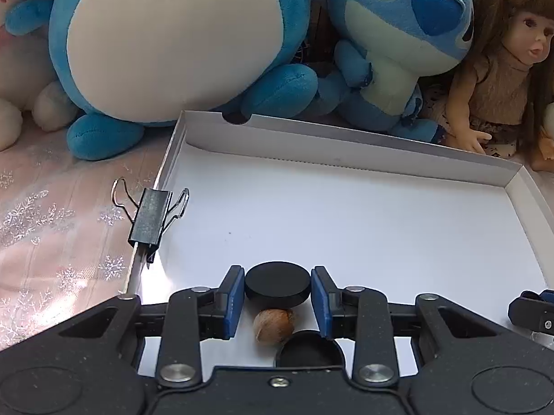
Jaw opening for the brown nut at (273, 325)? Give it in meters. About 0.019 meters, judging by the image.
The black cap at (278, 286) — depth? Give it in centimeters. Close to 15.3 centimeters.
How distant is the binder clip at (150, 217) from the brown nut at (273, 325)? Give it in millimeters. That's roughly 76 millimeters.
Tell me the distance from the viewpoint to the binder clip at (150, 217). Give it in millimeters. It's 152 millimeters away.
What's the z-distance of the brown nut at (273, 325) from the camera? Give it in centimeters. I'd say 14.5 centimeters.
